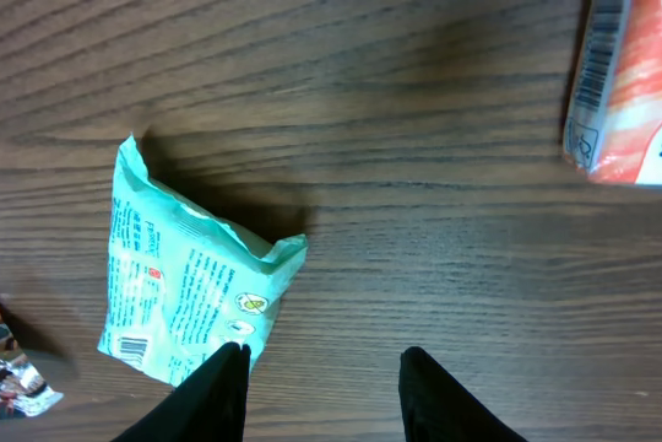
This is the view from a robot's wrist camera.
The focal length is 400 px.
Question: Hey, in this wrist-cam shot, is the orange-and-white packet at <656, 100> down or up from the teal packet at <189, 289>?
Answer: up

Question: If the orange-and-white packet at <656, 100> is the reference, is the teal packet at <189, 289> farther from the camera or closer?
Answer: farther

Question: Would the orange-and-white packet at <656, 100> need to travel left to come in line with the gripper, which stays still?
Answer: yes

Question: hand left of the teal packet at <189, 289>?
Answer: no

